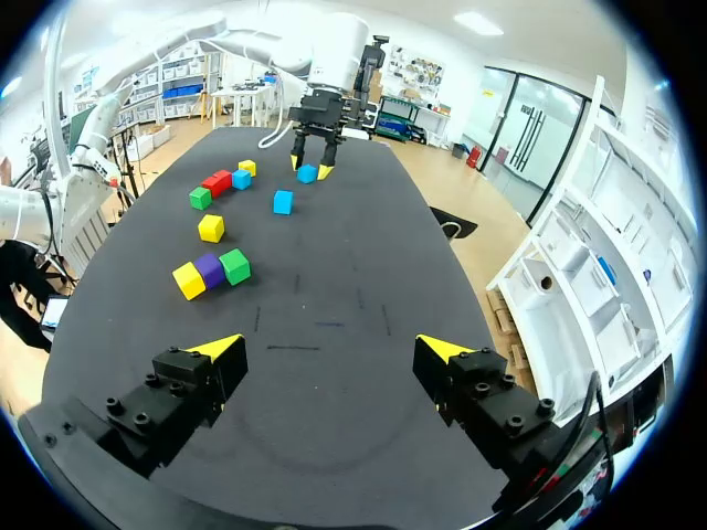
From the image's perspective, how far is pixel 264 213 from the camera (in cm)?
39.8

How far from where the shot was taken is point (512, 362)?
3.416ft

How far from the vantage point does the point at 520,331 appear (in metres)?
1.063

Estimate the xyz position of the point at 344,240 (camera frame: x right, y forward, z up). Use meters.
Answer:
(0.010, 0.387, 0.027)

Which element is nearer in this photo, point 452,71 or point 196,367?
point 196,367

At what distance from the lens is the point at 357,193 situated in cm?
50.4

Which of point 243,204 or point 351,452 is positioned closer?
point 351,452

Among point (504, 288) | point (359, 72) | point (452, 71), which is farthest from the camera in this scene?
point (452, 71)

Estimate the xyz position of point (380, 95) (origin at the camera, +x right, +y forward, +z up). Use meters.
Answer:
(0.702, 3.133, 2.654)

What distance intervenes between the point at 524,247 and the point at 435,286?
4.259 feet

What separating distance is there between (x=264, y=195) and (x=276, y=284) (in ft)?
0.714

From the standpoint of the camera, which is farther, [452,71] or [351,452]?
[452,71]

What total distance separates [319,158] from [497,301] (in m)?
1.538

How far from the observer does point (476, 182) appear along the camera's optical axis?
3174 millimetres

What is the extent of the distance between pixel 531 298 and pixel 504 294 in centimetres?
24.6

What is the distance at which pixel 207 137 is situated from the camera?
639 mm

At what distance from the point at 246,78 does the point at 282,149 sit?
4.096m

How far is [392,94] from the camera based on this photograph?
142.54 inches

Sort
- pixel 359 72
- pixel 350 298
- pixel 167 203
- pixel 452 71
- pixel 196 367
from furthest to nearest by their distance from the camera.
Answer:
1. pixel 452 71
2. pixel 359 72
3. pixel 167 203
4. pixel 350 298
5. pixel 196 367

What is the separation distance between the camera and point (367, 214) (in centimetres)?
45.2

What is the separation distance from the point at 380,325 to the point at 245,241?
0.767ft

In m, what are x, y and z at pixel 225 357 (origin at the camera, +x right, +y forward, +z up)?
(-0.050, 0.088, -0.045)

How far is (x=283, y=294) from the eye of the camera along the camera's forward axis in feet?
0.956
